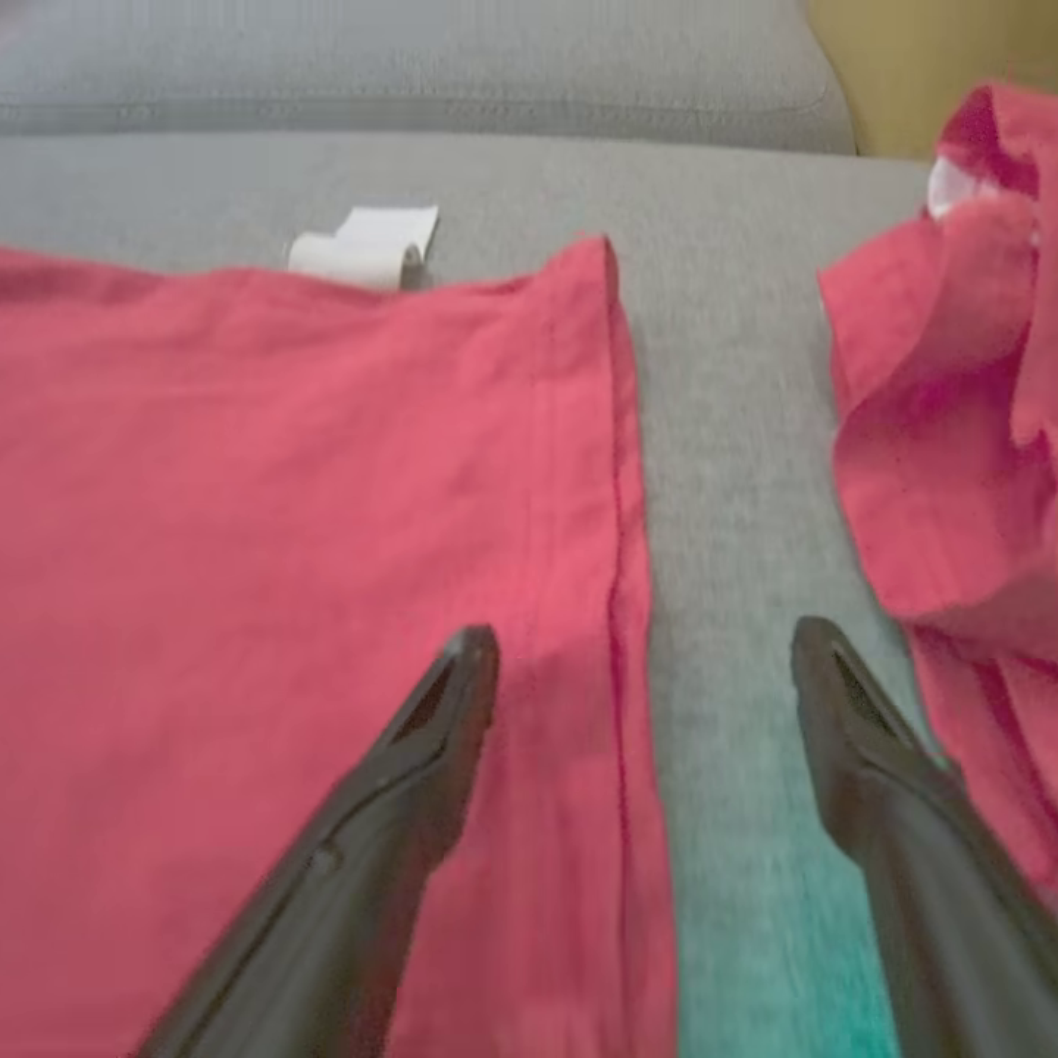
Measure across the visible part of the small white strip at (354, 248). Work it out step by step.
Actual span ≈ 3.4 cm
Endpoints: (290, 248), (428, 248)
Span in the image = 428 - 290 = 138 px
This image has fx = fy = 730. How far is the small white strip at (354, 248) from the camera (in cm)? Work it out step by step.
Depth = focal length × actual span / span in the image = 730 × 3.4 / 138 = 18.0 cm
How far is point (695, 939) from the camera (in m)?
0.10
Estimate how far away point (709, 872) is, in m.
0.10
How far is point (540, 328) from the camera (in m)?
0.16
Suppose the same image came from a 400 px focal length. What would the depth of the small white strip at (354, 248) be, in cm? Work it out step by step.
Depth = focal length × actual span / span in the image = 400 × 3.4 / 138 = 9.9 cm
